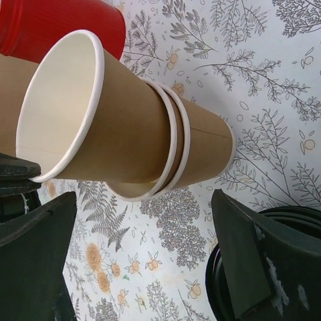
What is the forward (approach-axis) distance from the jaw tips to the red cup located at 59,27 (cm)?
Answer: Approx. 23.0 centimetres.
Where does the red cup located at 59,27 sit laterally compared with the fingertips (cm)?
Answer: Left 9.9 centimetres.
